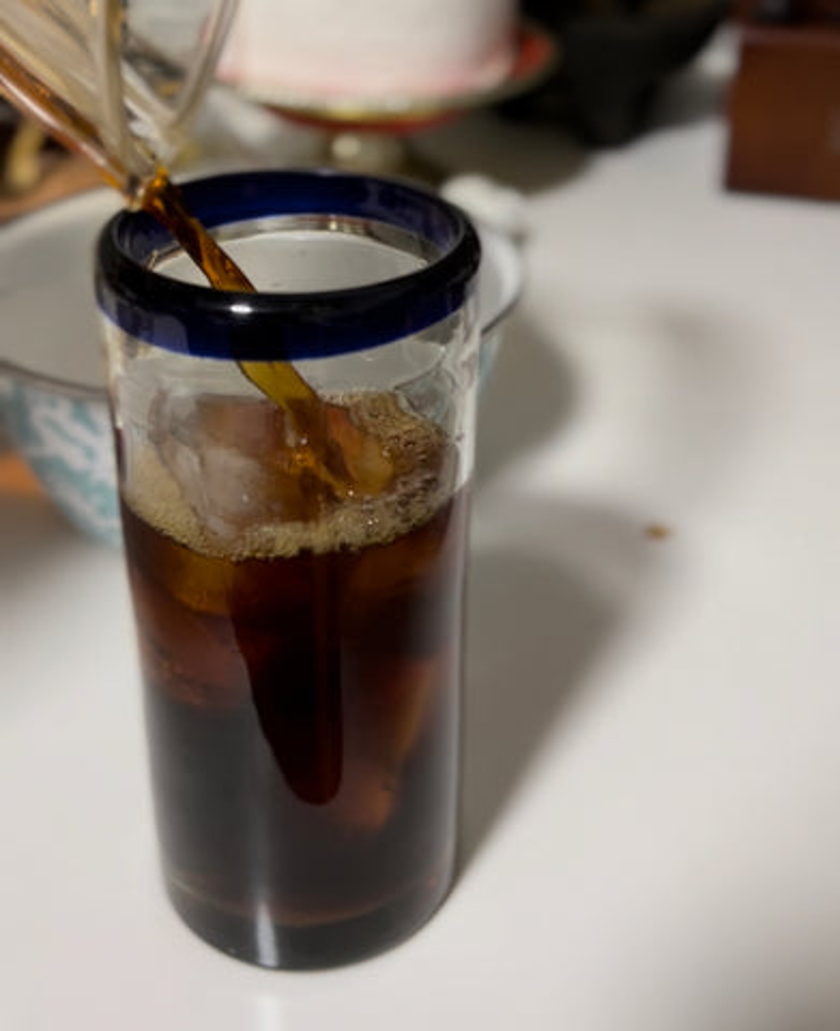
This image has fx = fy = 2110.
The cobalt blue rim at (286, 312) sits 38.4 cm from the camera.
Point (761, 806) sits 51.1 cm from the camera.
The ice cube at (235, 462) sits 40.9 cm from the camera.
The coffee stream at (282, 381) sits 39.9 cm from the camera.
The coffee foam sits 41.2 cm from the camera.
